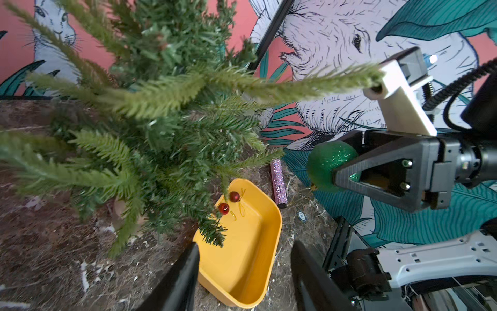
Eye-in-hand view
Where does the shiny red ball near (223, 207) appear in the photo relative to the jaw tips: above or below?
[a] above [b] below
[a]

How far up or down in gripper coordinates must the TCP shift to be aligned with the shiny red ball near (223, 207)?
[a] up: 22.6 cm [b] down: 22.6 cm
[b]

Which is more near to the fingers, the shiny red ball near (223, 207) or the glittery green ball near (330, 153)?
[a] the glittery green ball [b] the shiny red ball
[a]

